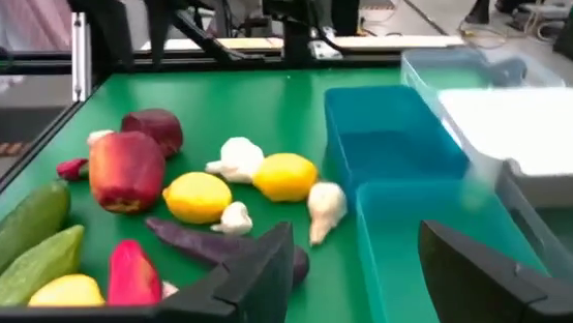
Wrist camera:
[INFO] fingertips to the eggplant at pixel (211,247) along approach axis: 16.4 cm
[INFO] the translucent teal bin at pixel (397,203) approach-axis distance ahead of gripper: 20.2 cm
[INFO] fingertips to the smooth yellow toy lemon at pixel (198,194): 26.1 cm
